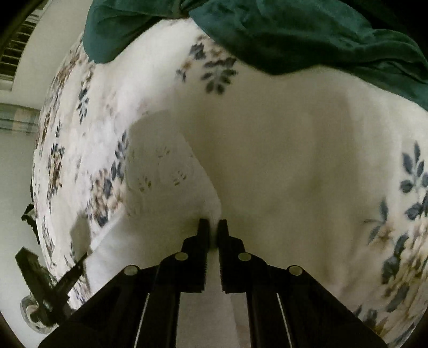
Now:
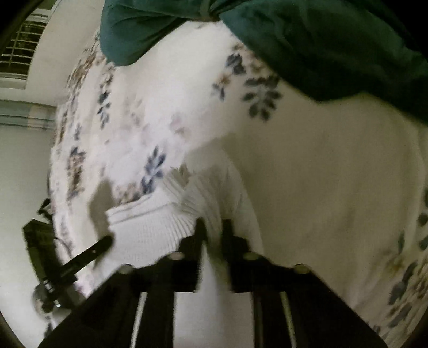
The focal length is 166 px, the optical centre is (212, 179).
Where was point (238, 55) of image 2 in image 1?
[201, 44]
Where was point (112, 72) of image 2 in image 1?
[92, 70]
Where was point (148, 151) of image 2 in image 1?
[118, 137]
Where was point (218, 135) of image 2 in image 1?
[178, 112]
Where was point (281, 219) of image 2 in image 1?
[240, 187]
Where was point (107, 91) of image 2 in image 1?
[87, 88]
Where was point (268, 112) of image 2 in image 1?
[223, 86]
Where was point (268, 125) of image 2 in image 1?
[223, 98]
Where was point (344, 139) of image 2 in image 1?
[301, 105]
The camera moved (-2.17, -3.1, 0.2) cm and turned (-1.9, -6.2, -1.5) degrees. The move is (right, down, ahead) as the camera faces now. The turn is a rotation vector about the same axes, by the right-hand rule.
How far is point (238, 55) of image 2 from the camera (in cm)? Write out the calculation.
Match in image 1: (201, 44)
Lens distortion: too large to triangulate
Depth ≈ 13.9 cm
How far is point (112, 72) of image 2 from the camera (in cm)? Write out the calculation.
Match in image 1: (92, 70)
Lens distortion: too large to triangulate
Depth ≈ 26.4 cm
